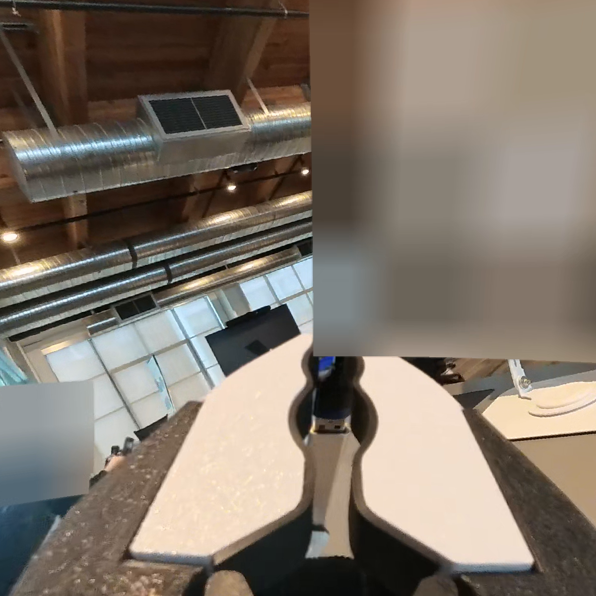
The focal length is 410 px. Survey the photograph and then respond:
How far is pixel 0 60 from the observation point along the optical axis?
9.978ft

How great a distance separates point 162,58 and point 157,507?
4088 mm

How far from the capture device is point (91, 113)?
3.627 m

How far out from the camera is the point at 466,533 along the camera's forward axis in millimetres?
60

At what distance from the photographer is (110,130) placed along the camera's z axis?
2.957 meters

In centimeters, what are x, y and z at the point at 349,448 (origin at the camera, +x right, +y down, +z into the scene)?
(5.6, 16.0, 39.4)

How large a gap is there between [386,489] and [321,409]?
0.077 meters

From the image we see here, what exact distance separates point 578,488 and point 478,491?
1.018 ft

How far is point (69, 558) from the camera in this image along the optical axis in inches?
2.34

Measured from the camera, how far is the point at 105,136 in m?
2.924

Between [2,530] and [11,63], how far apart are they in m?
3.702

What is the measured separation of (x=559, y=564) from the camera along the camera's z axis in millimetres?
54

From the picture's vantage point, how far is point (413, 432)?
8.3 cm

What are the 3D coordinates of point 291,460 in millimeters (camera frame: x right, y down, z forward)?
(-1, 33, 77)
